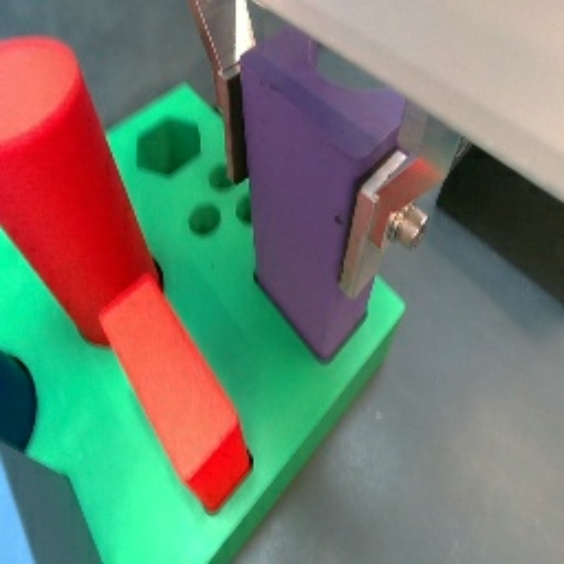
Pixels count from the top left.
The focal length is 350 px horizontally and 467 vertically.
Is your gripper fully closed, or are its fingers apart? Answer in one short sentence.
The fingers are apart, with a block between them.
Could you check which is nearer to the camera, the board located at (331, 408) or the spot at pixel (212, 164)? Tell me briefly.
the board located at (331, 408)
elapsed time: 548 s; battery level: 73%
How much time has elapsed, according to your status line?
548 seconds
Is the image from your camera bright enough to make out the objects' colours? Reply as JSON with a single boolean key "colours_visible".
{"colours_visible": true}
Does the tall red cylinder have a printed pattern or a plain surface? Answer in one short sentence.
It has a plain surface with no printed pattern.
